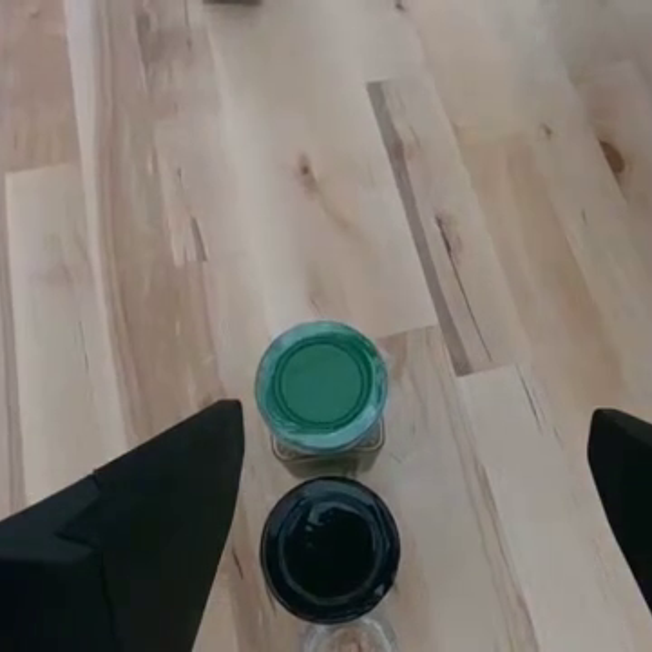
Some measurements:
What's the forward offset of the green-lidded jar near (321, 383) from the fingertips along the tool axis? 8.4 centimeters
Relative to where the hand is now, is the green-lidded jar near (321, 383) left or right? left
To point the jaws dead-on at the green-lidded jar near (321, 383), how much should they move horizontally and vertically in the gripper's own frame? left: 2.5 centimeters / down: 3.1 centimeters
